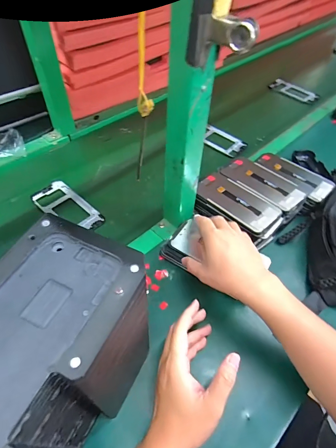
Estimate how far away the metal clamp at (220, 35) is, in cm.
29.2
